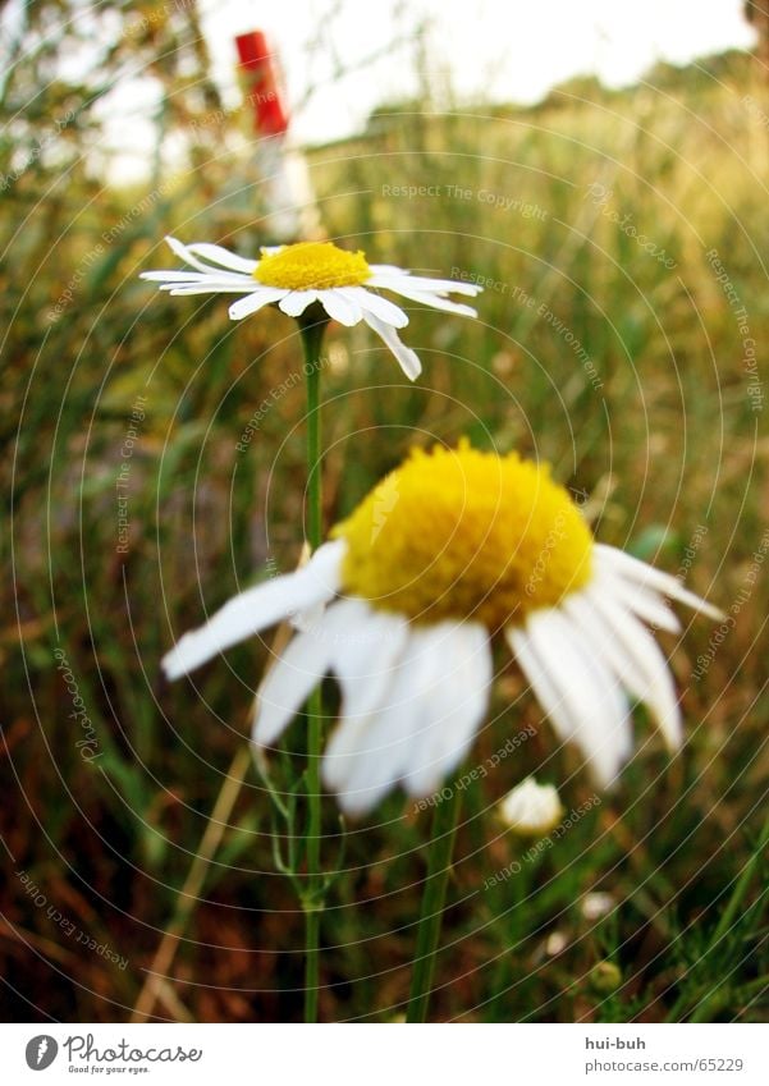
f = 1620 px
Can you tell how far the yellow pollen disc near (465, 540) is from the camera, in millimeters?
96 millimeters
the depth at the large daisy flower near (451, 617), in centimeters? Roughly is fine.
10 centimeters
